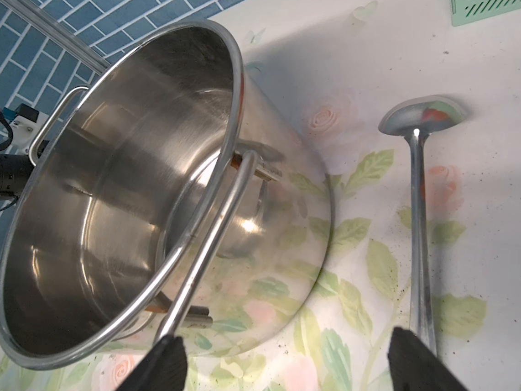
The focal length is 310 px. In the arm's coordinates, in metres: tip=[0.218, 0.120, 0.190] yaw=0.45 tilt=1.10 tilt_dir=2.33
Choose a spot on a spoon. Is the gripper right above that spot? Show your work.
Spoon: at (418, 217)
Going straight down, the gripper lands at: (405, 361)
Gap right in the picture ≈ 0.032 m
Gap up in the picture ≈ 0.096 m
Picture right, in the arm's axes = (cos(yaw), sin(yaw)) = (cos(0.45), sin(0.45)) = (0.900, 0.435)
Picture up, in the arm's axes = (-sin(yaw), cos(yaw)) = (-0.435, 0.900)
Move = gap right × picture right + gap up × picture up = 0.032 × (0.900, 0.435) + 0.096 × (-0.435, 0.900) = (-0.013, 0.100) m
New position = tip + move = (0.218, 0.120) + (-0.013, 0.100) = (0.205, 0.220) m
Distance to move = √((-0.013)² + 0.100²) = 0.101 m
Lined up (within 0.02 m)? 0.101 ≥ 0.02, so no
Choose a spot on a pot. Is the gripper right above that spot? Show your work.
Pot: at (120, 169)
Going straight down, the gripper lands at: (405, 361)
Gap right in the picture ≈ -0.276 m
Gap up in the picture ≈ 0.187 m
Picture right, in the arm's axes = (cos(yaw), sin(yaw)) = (cos(0.45), sin(0.45)) = (0.900, 0.435)
Picture up, in the arm's axes = (-sin(yaw), cos(yaw)) = (-0.435, 0.900)
Move = gap right × picture right + gap up × picture up = -0.276 × (0.900, 0.435) + 0.187 × (-0.435, 0.900) = (-0.330, 0.048) m
New position = tip + move = (0.218, 0.120) + (-0.330, 0.048) = (-0.112, 0.168) m
Distance to move = √((-0.330)² + 0.048²) = 0.333 m
Lined up (within 0.02 m)? 0.333 ≥ 0.02, so no
